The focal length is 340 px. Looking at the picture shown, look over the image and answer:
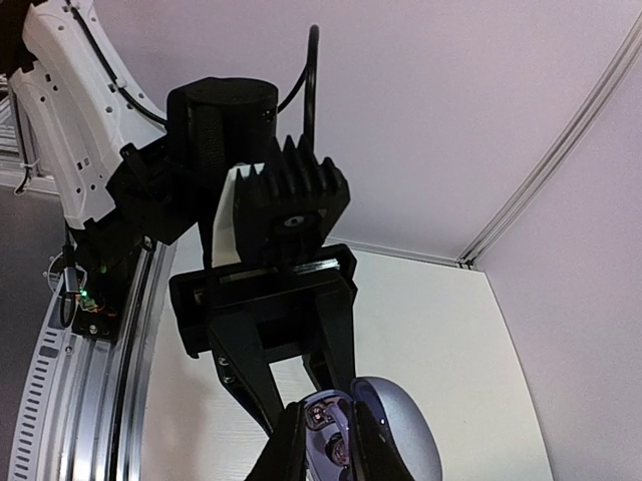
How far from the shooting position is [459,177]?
0.658m

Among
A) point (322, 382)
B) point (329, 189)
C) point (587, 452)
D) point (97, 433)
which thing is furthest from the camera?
point (587, 452)

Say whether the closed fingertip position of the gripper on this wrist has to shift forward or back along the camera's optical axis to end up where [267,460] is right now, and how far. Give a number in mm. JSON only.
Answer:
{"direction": "back", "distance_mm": 31}

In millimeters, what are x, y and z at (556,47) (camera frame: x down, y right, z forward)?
(-340, 414, 441)

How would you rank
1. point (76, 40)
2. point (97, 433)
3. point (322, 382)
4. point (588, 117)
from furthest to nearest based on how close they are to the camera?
point (588, 117), point (97, 433), point (76, 40), point (322, 382)

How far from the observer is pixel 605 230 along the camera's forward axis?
48.9 cm

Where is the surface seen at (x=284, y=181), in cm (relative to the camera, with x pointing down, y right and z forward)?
(-1.8, -1.2, 10.4)

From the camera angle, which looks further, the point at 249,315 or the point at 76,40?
the point at 76,40

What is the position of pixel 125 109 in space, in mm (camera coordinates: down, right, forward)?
(-103, -155, 226)

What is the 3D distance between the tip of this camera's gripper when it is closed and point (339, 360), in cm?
5.6

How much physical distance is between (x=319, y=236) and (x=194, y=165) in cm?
11.5

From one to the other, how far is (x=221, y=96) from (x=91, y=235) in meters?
0.259

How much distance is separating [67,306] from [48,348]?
0.069 meters

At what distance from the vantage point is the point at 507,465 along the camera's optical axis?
0.451 meters

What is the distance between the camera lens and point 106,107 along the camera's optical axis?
0.708ft

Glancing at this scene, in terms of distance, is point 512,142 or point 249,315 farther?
point 512,142

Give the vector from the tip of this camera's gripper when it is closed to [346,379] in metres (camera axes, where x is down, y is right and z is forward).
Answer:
(0.010, 0.010, 0.051)

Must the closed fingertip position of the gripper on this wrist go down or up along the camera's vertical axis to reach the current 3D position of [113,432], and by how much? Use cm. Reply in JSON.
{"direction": "down", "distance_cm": 18.1}

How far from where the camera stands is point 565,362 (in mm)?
522

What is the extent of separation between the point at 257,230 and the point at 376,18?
446 mm

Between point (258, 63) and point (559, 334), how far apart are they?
0.731m

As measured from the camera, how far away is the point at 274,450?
2.61 inches

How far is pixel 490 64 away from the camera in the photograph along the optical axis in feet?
1.561

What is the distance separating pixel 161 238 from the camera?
0.246 meters

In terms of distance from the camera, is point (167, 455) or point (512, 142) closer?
point (167, 455)

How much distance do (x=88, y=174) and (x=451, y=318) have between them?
2.169 feet

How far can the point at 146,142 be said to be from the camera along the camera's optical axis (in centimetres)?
23.8
